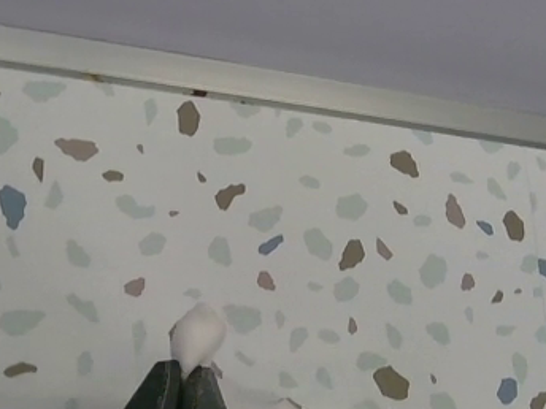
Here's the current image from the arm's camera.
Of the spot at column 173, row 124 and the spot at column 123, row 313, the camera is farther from the spot at column 173, row 124.
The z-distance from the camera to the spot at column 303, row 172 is 35 cm.
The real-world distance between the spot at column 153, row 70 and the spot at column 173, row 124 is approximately 3 cm.
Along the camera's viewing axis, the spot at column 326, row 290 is 32 cm out.
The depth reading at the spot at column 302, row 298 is 32 cm.
